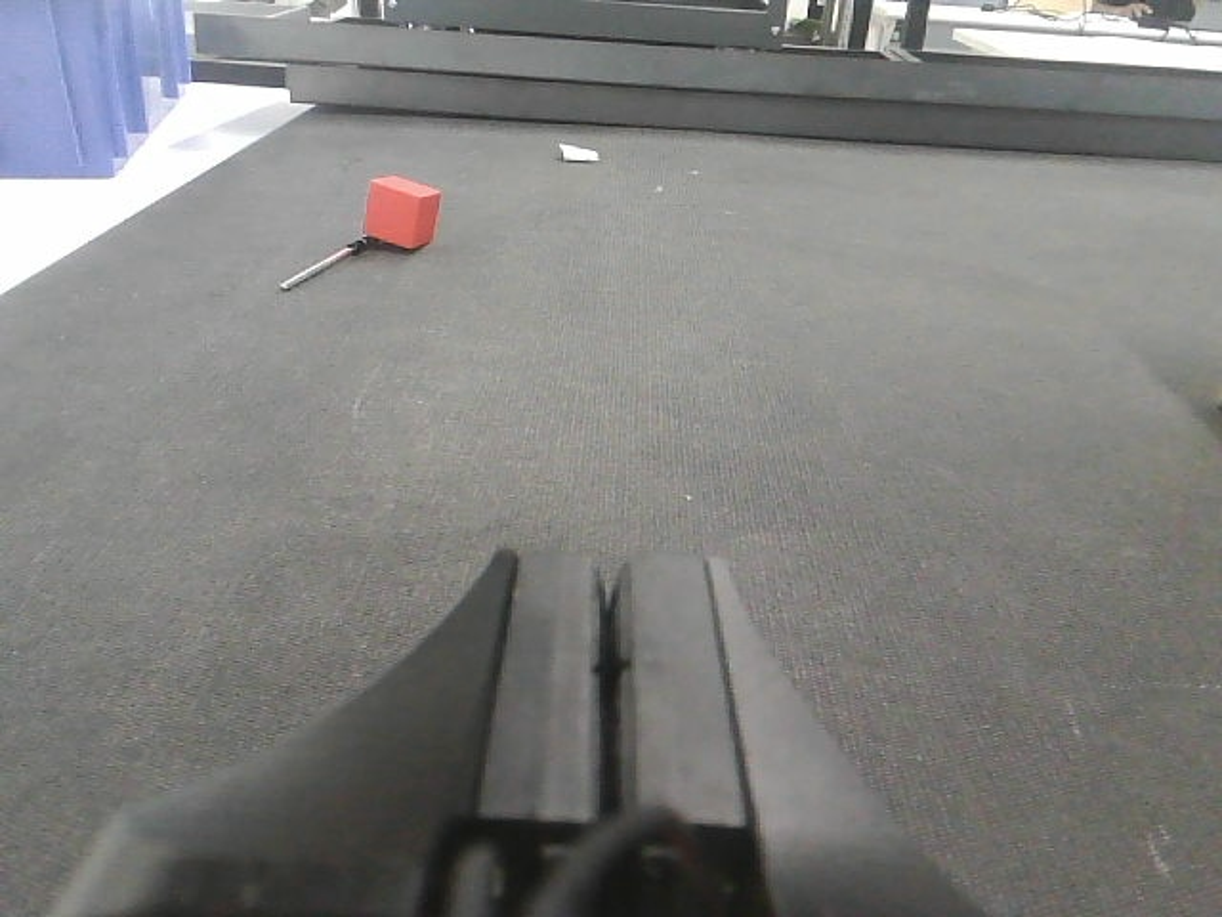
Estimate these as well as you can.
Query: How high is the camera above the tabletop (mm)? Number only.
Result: 197
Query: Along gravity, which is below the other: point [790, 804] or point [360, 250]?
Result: point [360, 250]
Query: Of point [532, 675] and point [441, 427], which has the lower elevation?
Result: point [441, 427]
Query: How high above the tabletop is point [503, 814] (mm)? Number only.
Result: 136
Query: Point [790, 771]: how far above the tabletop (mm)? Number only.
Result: 134
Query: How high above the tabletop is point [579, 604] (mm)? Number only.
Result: 130
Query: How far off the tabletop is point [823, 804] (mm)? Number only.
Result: 136
